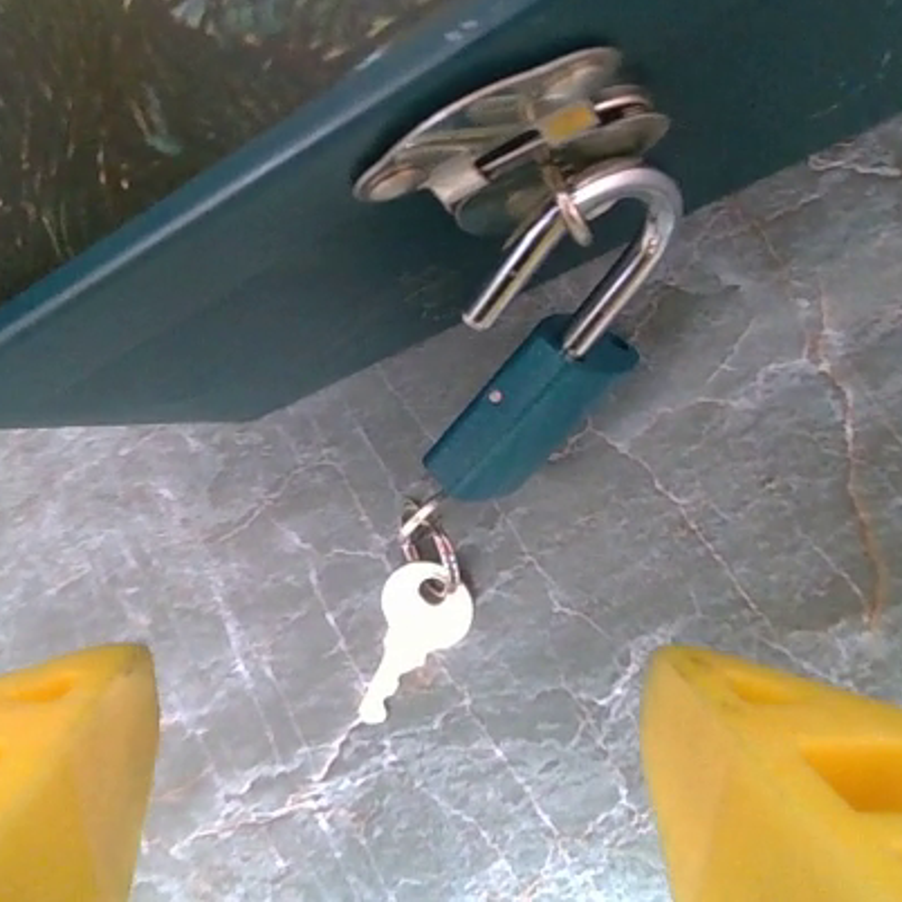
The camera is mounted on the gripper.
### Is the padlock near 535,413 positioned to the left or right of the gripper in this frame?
Right.

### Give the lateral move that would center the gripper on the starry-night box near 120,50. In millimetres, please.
Left: 23 mm.

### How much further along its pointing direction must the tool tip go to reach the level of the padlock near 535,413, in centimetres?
2.6 cm.

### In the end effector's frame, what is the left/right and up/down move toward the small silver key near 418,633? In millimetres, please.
Right: 3 mm and down: 28 mm.

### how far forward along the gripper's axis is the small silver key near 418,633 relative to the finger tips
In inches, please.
1.5 in.

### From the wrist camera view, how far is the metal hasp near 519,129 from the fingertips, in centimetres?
5.9 cm.

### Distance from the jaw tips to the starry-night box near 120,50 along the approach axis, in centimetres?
0.7 cm.

